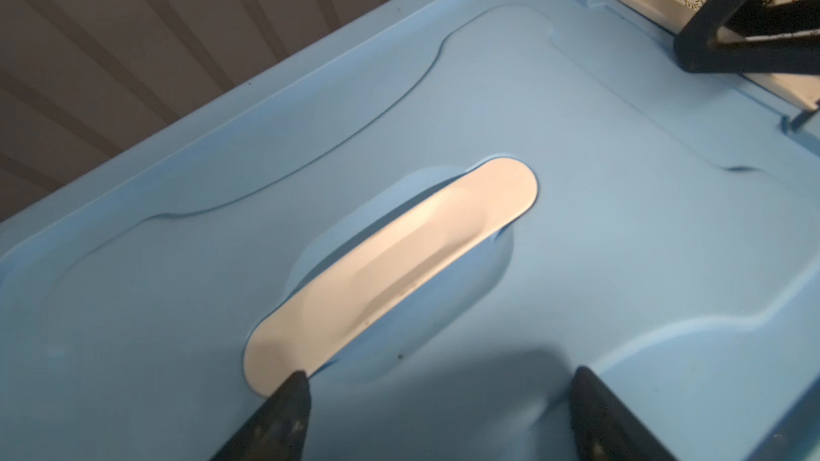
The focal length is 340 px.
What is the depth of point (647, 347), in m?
0.10
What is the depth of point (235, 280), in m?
0.12
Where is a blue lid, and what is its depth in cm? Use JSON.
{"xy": [707, 264], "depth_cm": 10.6}
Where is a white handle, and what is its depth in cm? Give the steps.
Pixel: (480, 203)
Edges: (246, 376), (525, 164)
Apparent size = sqrt((525 - 246)^2 + (376 - 164)^2) = 350 px
Physical size: about 11.6 cm
Depth = focal length * physical size / apparent size = 340 * 11.6 / 350 = 11.3 cm
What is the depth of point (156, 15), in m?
0.26
